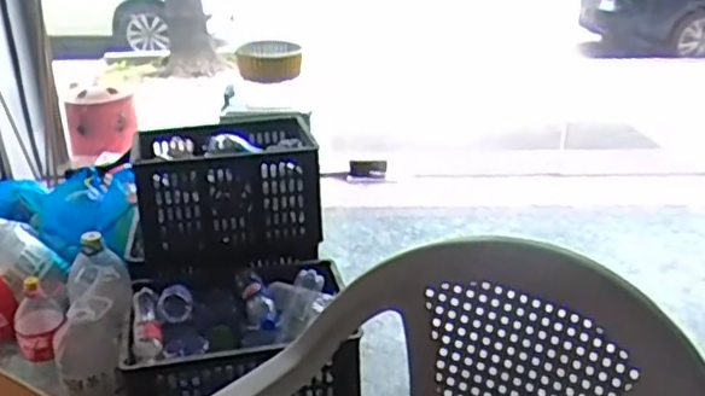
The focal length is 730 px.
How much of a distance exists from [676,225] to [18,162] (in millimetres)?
2390

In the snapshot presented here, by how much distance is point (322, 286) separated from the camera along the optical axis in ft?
5.50

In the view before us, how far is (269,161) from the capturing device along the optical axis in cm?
168.1

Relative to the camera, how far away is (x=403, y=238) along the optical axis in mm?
2520

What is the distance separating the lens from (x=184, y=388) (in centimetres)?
147.5

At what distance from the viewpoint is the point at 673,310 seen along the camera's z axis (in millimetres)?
2119

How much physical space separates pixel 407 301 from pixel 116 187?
56.01 inches

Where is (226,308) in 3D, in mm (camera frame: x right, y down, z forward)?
(-290, 254, 1682)

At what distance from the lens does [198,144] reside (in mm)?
1849

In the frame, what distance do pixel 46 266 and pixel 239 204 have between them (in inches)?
26.03

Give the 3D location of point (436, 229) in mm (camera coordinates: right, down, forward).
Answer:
(297, 113, 2597)

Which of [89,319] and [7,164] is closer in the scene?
[89,319]

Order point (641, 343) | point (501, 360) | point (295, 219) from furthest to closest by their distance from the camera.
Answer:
1. point (295, 219)
2. point (501, 360)
3. point (641, 343)

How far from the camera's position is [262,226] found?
1759 millimetres

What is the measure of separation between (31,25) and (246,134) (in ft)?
3.73

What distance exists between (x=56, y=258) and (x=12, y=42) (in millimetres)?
933

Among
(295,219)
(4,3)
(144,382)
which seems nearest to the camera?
(144,382)

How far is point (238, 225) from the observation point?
5.734 feet

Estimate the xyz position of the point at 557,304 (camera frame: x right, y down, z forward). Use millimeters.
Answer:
(228, 119, 818)

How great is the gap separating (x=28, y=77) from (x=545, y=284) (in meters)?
2.31

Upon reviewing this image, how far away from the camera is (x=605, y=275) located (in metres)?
0.77

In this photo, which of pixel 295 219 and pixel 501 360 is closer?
pixel 501 360

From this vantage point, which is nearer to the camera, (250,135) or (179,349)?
(179,349)
